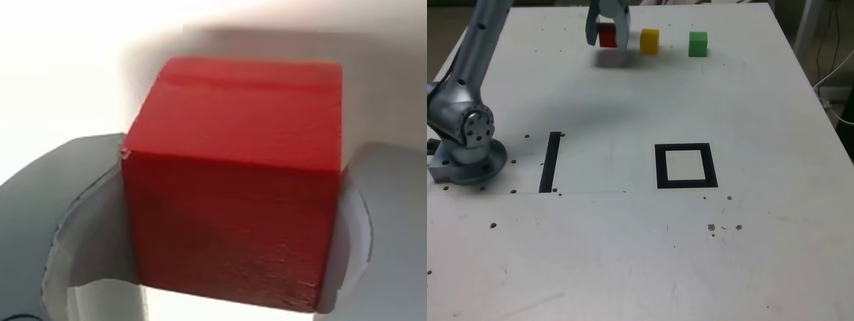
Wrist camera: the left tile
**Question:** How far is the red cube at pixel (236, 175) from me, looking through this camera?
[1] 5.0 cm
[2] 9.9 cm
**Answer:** 2

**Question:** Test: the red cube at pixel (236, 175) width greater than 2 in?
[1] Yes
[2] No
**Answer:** 2

